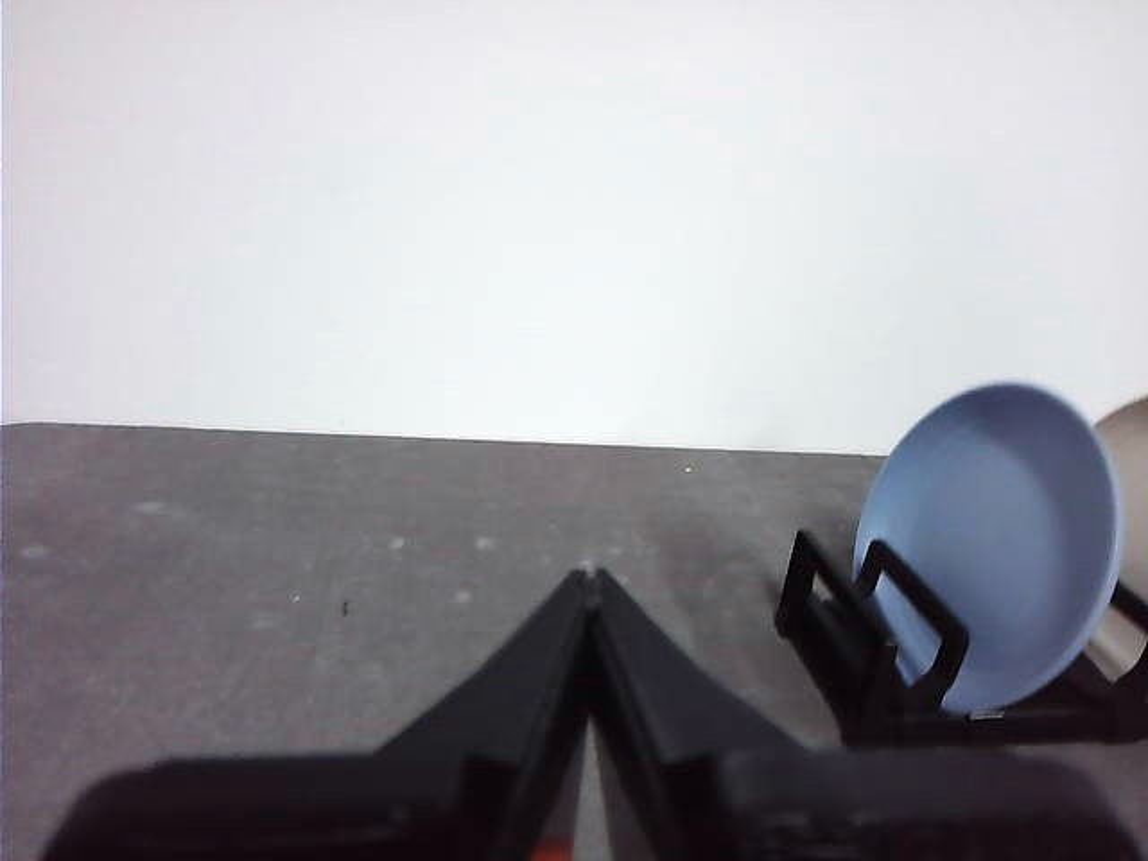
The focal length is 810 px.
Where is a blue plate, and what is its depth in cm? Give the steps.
Pixel: (994, 497)
Endpoints: (920, 422), (1077, 656)
Size in pixels = √((1077 - 920)² + (656 - 422)²) = 282 px
Actual size ≈ 17.7 cm
Distance = focal length · actual size / size in pixels = 810 · 17.7 / 282 = 50.8 cm
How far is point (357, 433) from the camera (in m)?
0.788
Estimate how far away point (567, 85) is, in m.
0.683
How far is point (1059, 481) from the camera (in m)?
0.484
